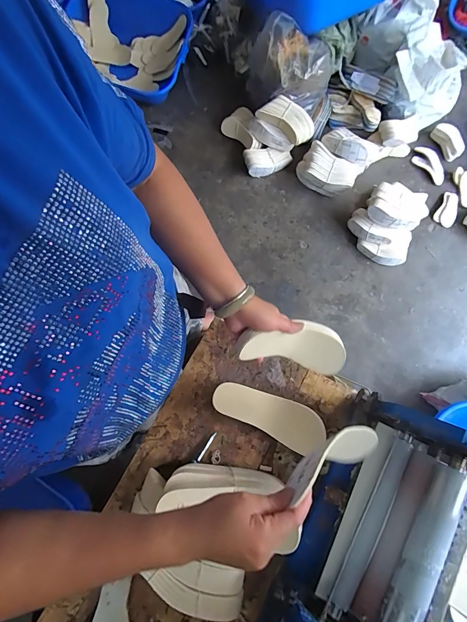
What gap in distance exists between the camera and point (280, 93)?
1451 mm

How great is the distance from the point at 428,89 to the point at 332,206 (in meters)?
0.577

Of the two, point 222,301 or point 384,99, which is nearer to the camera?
point 222,301

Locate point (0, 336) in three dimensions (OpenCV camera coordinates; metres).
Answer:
(-0.141, 0.015, 0.205)

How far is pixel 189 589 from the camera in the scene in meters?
0.559

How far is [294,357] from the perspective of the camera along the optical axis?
2.019ft

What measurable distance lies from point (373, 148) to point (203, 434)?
1.513 metres

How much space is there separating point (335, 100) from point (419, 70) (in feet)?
1.222

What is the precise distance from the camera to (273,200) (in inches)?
62.96

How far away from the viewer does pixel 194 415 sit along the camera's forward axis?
699 mm

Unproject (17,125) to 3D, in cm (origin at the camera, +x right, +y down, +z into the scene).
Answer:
(-11.8, -10.2, 18.5)

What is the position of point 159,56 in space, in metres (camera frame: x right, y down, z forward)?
(-0.369, -1.275, 1.700)

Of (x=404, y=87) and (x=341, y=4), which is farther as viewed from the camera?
(x=404, y=87)

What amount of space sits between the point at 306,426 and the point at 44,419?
0.539 metres

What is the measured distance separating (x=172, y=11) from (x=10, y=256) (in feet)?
6.646

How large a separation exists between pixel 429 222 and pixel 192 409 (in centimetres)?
152.4

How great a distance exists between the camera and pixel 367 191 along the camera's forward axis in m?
1.629

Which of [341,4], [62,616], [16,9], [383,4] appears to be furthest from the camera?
[383,4]

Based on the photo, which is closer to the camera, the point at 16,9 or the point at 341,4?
the point at 16,9

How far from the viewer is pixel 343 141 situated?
58.76 inches

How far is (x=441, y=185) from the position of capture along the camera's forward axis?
5.444ft

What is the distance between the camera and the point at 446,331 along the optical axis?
148.6cm

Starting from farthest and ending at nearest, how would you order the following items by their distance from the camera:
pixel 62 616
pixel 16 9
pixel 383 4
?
pixel 383 4 → pixel 62 616 → pixel 16 9
